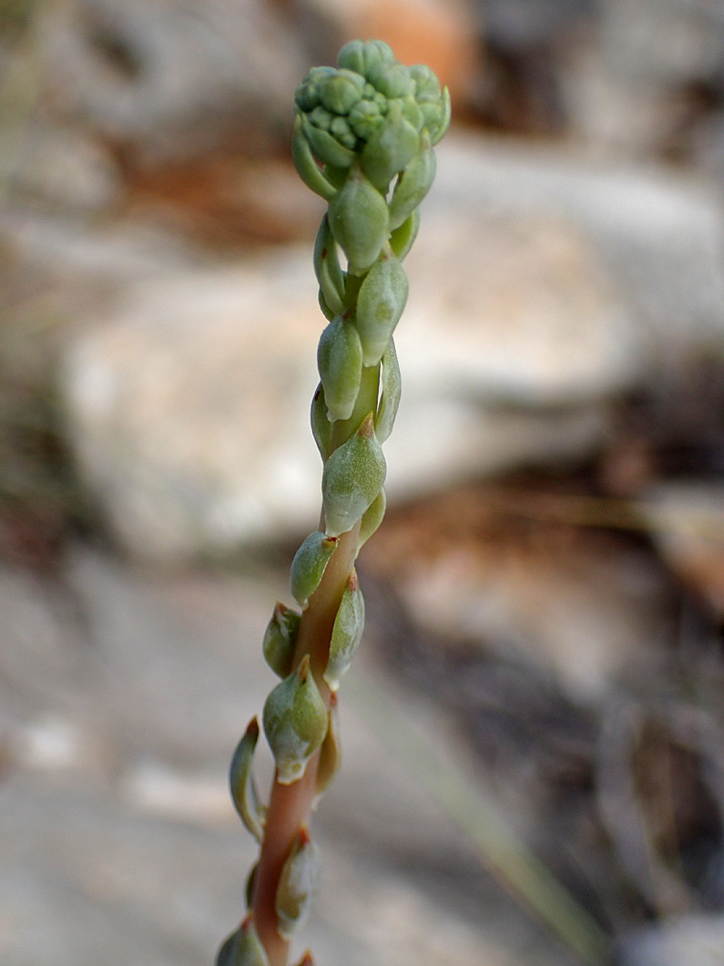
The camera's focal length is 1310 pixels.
(1) Can you estimate how far the point at x=362, y=218 is from the succulent leaf near x=247, y=783?
A) 3.2cm B) 4.9cm
Solution: B
(2) Work out how far the succulent leaf near x=247, y=783 is from the camera's viewpoint.
A) 4.7cm B) 3.1cm C) 11.2cm D) 7.3cm
Solution: C
(3) Tell me the distance from the viewpoint to the point at x=288, y=792.
A) 5.2cm B) 10.9cm
Solution: B
(4) How much distance separates the camera from the point at x=348, y=344?
A) 2.1cm B) 9.6cm C) 3.5cm D) 5.8cm
Solution: B
(5) how far away is the point at x=362, y=218 from the camera in this shot
A) 18.6cm B) 9.3cm
Solution: B
